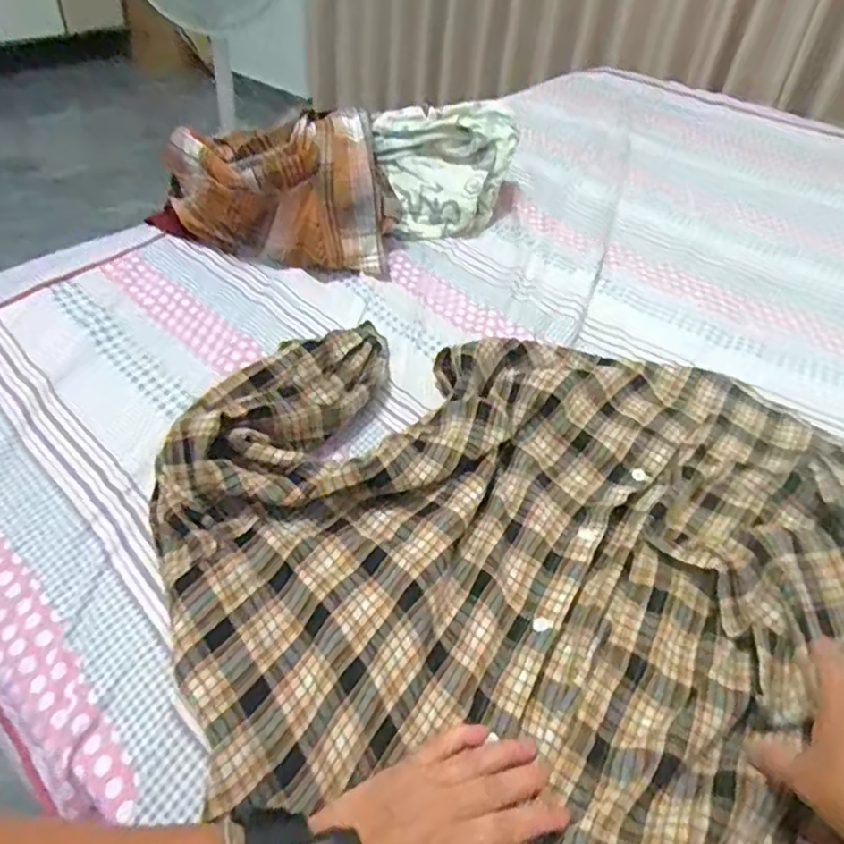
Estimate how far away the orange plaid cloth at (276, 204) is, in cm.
78.8
